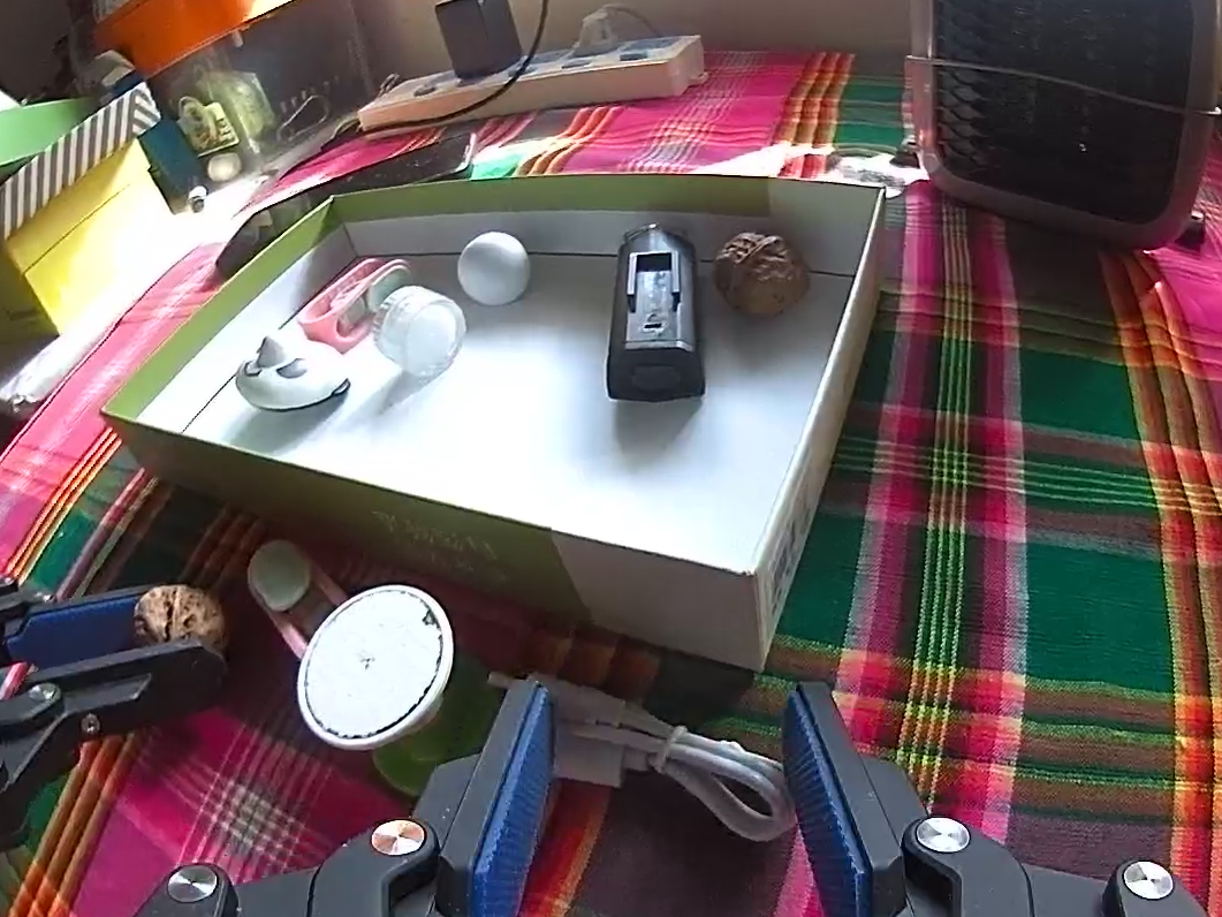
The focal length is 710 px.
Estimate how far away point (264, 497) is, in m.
0.177
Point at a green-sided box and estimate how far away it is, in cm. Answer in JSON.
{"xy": [651, 522], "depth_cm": 16.9}
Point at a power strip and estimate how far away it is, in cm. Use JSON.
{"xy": [663, 65], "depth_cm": 36.7}
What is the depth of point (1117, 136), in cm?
17.9
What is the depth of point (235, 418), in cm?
23.2
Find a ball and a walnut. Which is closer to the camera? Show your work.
Ball: at (496, 267), depth ~ 22.8 cm
Walnut: at (759, 272), depth ~ 19.5 cm
Compare the depths: 19.5 < 22.8
Closer to the camera: walnut
